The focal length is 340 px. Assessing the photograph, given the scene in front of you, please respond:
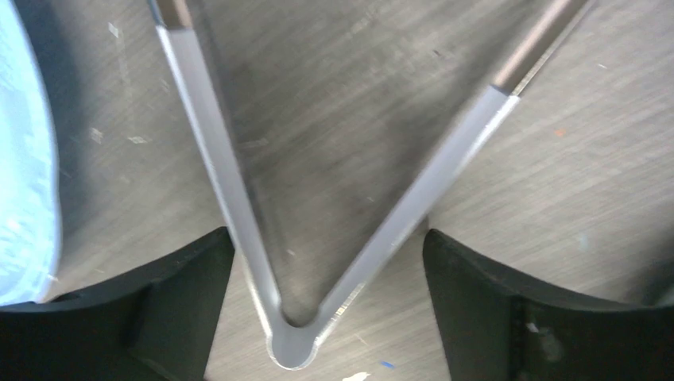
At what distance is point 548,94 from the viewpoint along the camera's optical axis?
0.13 meters

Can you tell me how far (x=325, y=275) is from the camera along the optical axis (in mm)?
165

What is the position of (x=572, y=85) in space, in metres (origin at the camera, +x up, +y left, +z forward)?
(0.041, -0.089, 0.126)

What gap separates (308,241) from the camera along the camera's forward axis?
15.8 cm

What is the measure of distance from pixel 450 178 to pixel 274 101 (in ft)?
0.25

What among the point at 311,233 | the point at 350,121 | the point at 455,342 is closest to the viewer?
the point at 455,342

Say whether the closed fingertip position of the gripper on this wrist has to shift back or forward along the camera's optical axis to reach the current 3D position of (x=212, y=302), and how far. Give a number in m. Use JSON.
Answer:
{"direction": "back", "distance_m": 0.025}

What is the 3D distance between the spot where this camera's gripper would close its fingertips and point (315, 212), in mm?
11

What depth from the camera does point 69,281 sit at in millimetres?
174

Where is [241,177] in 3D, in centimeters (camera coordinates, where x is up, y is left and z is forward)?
(0.7, 3.9, 14.6)

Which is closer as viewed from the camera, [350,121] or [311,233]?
[350,121]

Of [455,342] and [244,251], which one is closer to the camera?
[455,342]

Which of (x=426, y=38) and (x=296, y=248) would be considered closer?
(x=426, y=38)

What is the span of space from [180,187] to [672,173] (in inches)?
8.01

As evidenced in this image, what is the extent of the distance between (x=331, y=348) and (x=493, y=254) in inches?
3.80

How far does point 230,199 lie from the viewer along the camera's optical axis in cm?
15.1

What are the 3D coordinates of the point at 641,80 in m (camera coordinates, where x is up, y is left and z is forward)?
(0.042, -0.113, 0.124)

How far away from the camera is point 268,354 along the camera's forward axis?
0.19 meters

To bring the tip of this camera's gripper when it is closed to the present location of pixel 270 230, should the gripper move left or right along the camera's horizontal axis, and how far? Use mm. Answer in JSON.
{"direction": "left", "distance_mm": 25}

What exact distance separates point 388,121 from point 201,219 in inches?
3.66

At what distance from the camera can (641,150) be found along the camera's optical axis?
134 millimetres

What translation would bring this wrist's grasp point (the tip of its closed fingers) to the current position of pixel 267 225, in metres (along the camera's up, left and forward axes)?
(0.004, 0.027, 0.006)

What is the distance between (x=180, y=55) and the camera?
128 mm

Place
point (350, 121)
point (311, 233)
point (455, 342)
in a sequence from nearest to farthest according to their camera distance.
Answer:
point (455, 342)
point (350, 121)
point (311, 233)

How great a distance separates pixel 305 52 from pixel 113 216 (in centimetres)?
11.5

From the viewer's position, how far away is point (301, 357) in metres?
0.18

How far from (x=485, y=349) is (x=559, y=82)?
100mm
